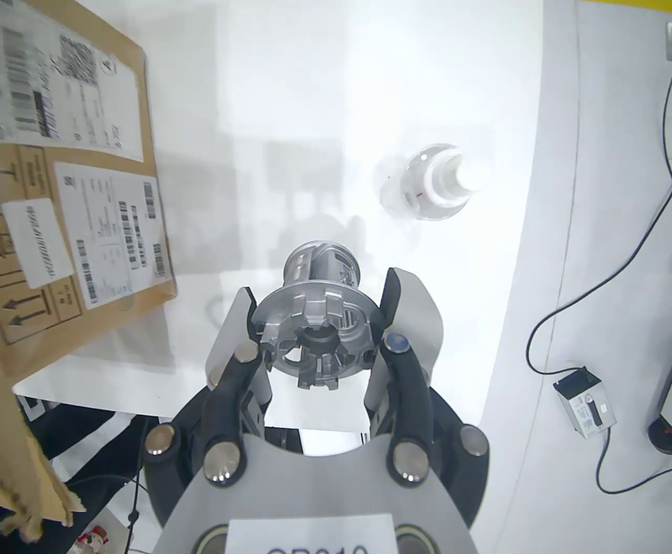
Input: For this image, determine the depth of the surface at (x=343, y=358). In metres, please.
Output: about 0.107 metres
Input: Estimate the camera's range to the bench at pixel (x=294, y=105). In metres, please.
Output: about 0.209 metres
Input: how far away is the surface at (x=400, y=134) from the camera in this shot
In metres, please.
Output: about 0.209 metres
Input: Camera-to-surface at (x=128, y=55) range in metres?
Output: about 0.188 metres
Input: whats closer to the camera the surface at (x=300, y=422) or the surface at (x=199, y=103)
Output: the surface at (x=199, y=103)
